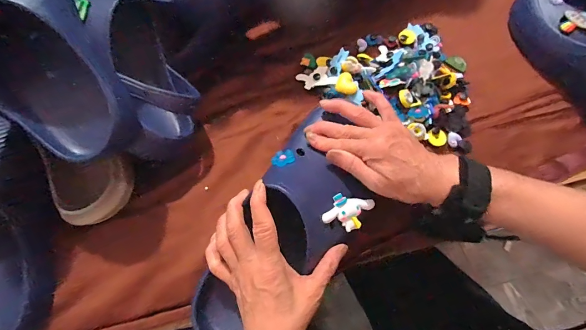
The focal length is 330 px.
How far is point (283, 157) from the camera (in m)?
0.352
